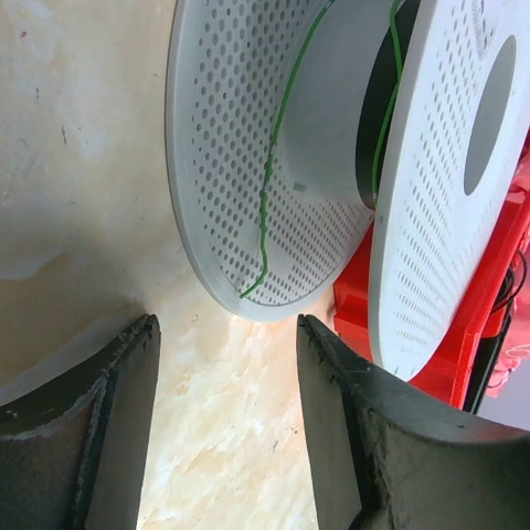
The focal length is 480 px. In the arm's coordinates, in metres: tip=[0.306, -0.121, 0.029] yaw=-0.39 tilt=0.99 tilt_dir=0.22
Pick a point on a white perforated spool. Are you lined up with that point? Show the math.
White perforated spool: at (434, 223)
Spot straight below the gripper: (171, 305)
Offset right in the image ≈ 0.042 m
Offset up in the image ≈ 0.032 m
Image right, in the arm's axes = (cos(yaw), sin(yaw)) = (cos(-0.39), sin(-0.39)) = (0.925, -0.380)
Image up, in the arm's axes = (-sin(yaw), cos(yaw)) = (0.380, 0.925)
Move = offset right · image right + offset up · image up = 0.042 · (0.925, -0.380) + 0.032 · (0.380, 0.925) = (0.051, 0.014) m
Goal = tip + move = (0.306, -0.121) + (0.051, 0.014) = (0.357, -0.107) m
Distance to move = √(0.051² + 0.014²) = 0.053 m
Lined up (within 0.02 m)? 0.053 ≥ 0.02, so no
